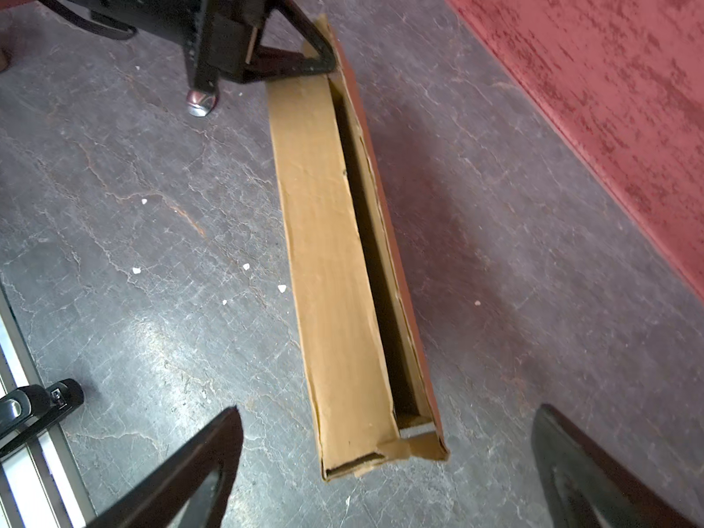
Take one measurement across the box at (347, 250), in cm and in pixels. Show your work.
Actual size ≈ 26.8 cm
Endpoints: (318, 76), (384, 462)
Size in pixels = sqrt((384 - 318)^2 + (462 - 76)^2) = 392 px
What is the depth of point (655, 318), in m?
0.409
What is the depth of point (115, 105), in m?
0.382
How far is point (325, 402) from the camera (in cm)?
17.8
